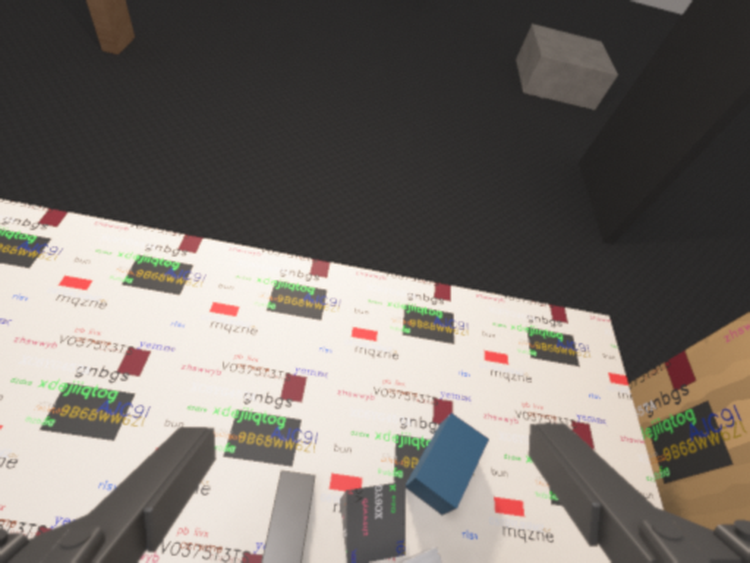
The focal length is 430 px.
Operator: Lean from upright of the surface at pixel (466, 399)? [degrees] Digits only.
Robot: 90
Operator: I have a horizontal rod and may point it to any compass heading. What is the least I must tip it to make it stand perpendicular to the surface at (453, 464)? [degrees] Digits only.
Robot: 90
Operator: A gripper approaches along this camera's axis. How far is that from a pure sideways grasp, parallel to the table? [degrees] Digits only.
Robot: 52
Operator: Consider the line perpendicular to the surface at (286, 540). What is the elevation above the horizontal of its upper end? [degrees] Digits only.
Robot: 90
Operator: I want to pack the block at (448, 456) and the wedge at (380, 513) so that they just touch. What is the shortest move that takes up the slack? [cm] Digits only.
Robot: 1.0
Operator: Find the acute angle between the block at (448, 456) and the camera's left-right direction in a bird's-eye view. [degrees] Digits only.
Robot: 57
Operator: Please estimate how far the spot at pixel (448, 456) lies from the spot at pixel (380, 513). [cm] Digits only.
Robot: 7.7
